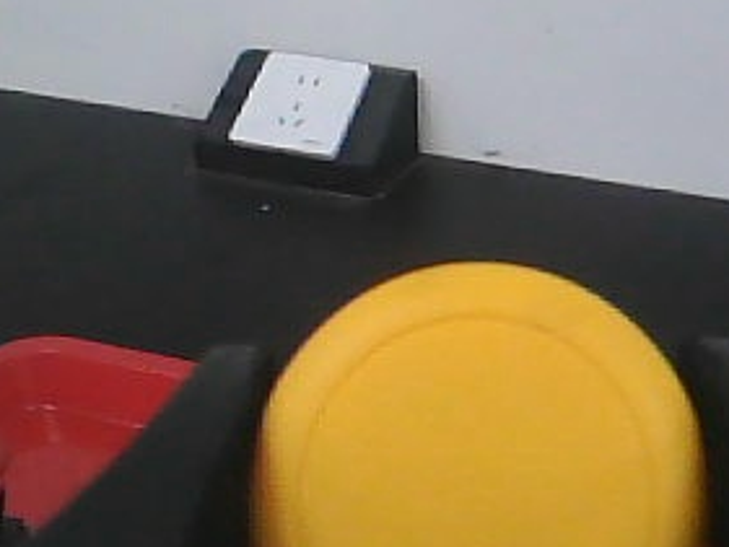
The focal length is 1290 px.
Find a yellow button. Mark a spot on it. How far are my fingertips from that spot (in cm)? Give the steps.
Where the fingertips would meet: pixel (473, 438), depth ≈ 12.0 cm
Yellow button: pixel (483, 467), depth ≈ 9.7 cm
Ahead = object depth − fingertip depth = 9.7 − 12.0 = -2.3 cm
Right of the fingertips ≈ 0.1 cm
Down from the fingertips ≈ -0.4 cm
Distance = √(ahead² + right² + down²) = √((-2.3)² + 0.1² + (-0.4)²) = 2.3 cm
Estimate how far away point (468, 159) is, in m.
0.985
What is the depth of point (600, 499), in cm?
8.9
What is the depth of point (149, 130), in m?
1.035
